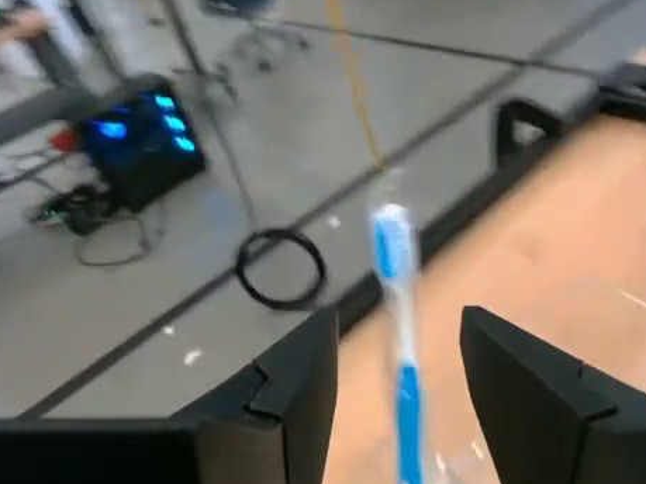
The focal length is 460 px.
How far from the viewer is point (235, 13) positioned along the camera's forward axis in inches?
118.97

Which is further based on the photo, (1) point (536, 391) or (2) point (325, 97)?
(2) point (325, 97)

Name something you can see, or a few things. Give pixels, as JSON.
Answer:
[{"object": "blue-and-white toothbrush", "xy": [391, 259]}]

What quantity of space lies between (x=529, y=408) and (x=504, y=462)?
0.02m

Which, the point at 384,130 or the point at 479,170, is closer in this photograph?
the point at 479,170

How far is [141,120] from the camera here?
6.887 ft

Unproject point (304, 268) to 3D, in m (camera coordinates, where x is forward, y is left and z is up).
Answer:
(1.622, 0.061, -0.092)

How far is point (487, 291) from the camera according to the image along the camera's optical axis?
12.86 inches

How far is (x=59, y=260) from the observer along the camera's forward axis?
83.03 inches

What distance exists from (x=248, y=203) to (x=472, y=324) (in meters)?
2.00

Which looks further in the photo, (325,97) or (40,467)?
(325,97)

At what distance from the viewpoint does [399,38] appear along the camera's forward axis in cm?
310.0

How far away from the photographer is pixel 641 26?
236.6cm

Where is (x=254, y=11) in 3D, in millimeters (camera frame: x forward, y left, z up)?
(3062, 454, 1532)

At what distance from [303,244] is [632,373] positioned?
4.086ft

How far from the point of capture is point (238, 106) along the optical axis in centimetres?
289.1

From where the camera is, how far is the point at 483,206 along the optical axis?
0.38 m

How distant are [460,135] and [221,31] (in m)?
2.66
